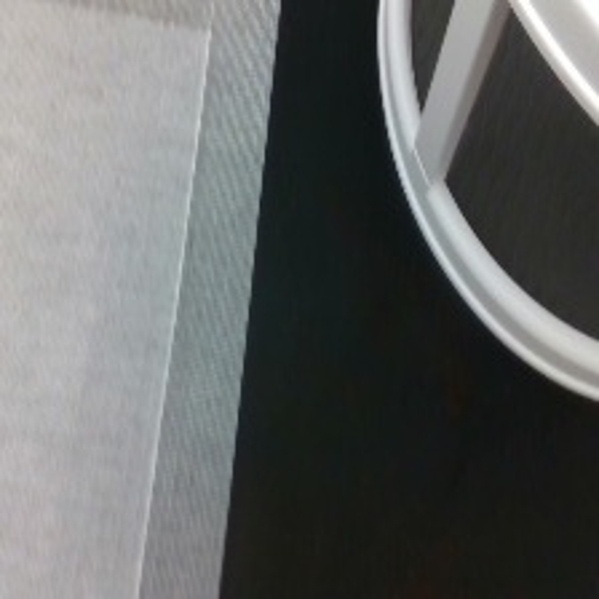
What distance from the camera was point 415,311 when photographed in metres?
0.390

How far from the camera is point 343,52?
1.398 feet

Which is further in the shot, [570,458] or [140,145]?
[140,145]

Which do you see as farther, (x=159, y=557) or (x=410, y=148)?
(x=410, y=148)

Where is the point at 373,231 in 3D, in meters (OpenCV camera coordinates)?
(0.039, -0.028, 0.400)

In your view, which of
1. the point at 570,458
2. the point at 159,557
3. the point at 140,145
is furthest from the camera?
the point at 140,145

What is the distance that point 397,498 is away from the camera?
36.6 cm

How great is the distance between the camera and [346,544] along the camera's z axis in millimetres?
360

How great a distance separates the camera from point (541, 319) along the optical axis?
0.366 meters

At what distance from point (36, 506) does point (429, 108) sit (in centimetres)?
25.1

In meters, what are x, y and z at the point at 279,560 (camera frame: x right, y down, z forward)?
(-0.016, 0.094, 0.356)

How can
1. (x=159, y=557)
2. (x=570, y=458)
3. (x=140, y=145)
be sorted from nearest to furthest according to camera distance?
(x=159, y=557)
(x=570, y=458)
(x=140, y=145)

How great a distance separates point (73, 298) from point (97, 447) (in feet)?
0.200

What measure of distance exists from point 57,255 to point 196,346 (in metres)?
0.089

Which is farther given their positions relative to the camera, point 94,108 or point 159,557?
point 94,108

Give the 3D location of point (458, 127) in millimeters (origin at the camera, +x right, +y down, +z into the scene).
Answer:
(75, -58, 332)

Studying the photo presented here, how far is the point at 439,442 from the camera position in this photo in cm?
37.4

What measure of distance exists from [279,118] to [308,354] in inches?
4.09

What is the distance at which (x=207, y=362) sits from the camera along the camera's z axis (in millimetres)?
377

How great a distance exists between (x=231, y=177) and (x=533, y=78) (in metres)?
0.191

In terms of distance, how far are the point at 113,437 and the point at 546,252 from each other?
0.257m

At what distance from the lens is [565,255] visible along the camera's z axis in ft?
1.266

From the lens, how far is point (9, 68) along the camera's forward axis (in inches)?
16.15
